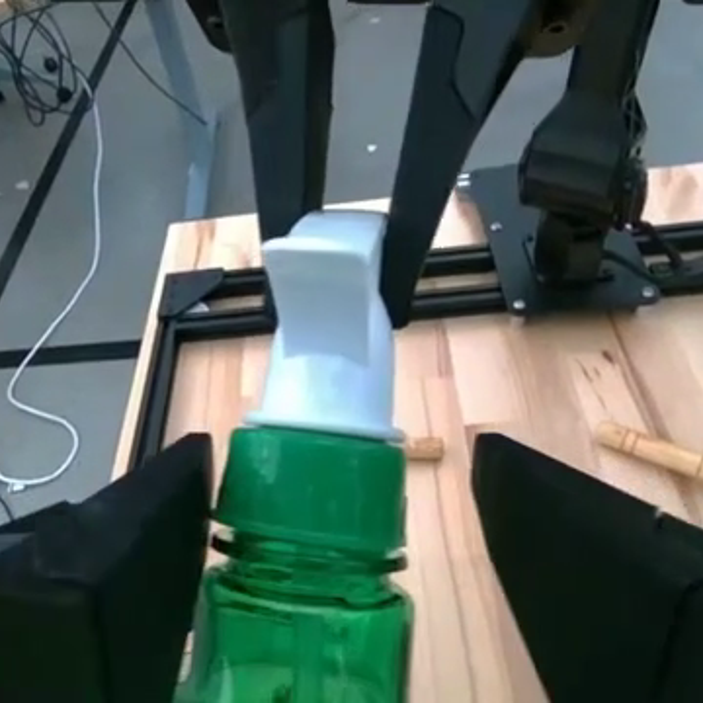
If I put my fingers on the right side of the green spray bottle located at (305, 612), from the camera's view, are they between the green spray bottle located at (305, 612) and the round-ended wooden handle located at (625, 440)? Answer: yes
After rotating the image 360 degrees, does the round-ended wooden handle appear to the left of the green spray bottle located at (305, 612)? Answer: no
